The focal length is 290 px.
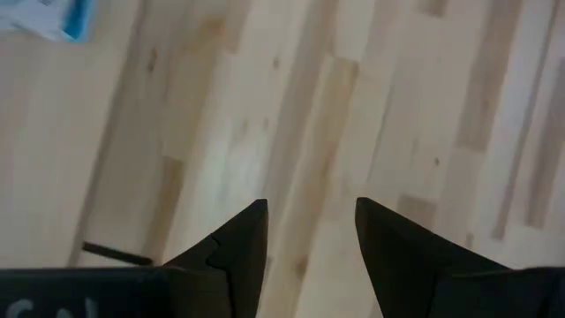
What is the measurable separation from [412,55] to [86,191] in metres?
0.379

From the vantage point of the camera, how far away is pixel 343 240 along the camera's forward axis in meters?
0.352

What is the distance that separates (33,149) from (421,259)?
0.877 feet

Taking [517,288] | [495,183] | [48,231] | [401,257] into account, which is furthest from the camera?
[495,183]

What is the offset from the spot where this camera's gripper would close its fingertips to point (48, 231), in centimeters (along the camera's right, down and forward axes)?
(-18.6, 3.2, 10.0)

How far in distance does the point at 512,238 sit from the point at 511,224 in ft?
0.056

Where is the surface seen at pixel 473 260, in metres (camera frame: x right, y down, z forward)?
(0.040, 0.021, 0.061)

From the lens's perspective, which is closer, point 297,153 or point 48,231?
point 48,231

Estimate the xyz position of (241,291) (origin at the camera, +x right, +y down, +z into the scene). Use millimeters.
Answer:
(-11, 31, 69)

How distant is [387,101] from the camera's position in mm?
359

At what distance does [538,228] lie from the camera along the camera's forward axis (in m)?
0.347

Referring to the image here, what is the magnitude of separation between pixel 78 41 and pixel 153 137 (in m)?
0.159

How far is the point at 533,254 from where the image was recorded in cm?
34.6

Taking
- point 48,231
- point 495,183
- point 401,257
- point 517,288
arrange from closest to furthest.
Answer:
point 517,288, point 401,257, point 48,231, point 495,183

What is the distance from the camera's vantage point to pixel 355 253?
0.351 m

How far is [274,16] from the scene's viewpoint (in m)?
0.366

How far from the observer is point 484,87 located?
1.171ft

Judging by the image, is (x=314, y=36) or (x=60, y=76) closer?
(x=60, y=76)

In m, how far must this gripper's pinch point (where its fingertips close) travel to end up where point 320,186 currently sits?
0.248

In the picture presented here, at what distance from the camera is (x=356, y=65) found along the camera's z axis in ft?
1.186

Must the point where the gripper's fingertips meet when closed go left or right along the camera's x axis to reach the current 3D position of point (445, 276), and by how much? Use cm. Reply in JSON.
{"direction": "right", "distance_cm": 2.1}

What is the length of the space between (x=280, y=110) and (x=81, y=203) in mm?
230

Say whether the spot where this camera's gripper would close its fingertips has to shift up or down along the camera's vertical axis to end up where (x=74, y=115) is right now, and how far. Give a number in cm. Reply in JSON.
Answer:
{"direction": "up", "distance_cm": 5.5}

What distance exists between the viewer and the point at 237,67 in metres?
0.364

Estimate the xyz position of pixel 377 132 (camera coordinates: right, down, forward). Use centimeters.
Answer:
(11.5, -3.8, 35.7)

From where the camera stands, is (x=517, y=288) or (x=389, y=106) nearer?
(x=517, y=288)

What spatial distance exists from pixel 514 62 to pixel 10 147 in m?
0.531
